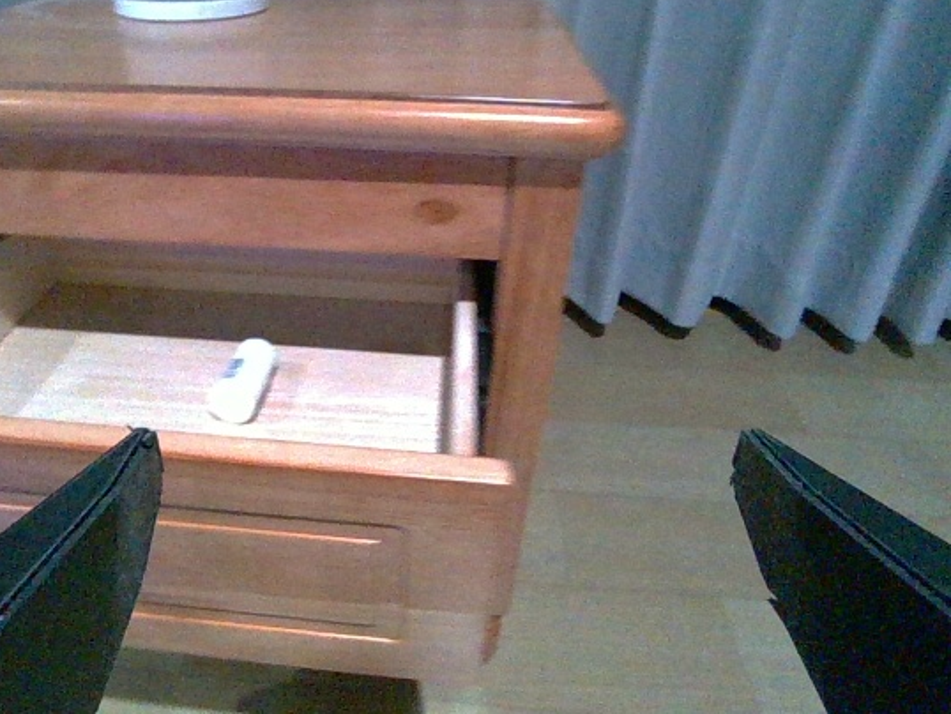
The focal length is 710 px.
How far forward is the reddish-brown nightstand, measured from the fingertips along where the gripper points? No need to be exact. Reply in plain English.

The remaining forward travel before the fingers are even with the reddish-brown nightstand is 28 cm.

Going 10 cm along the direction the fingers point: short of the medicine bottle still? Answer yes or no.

yes

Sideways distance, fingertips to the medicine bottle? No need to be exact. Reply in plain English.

The left/right gap between the gripper fingers and the medicine bottle measures 10 cm left.

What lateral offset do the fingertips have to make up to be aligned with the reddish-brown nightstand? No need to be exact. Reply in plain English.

The TCP must translate sideways to align with the reddish-brown nightstand, by 8 cm left.

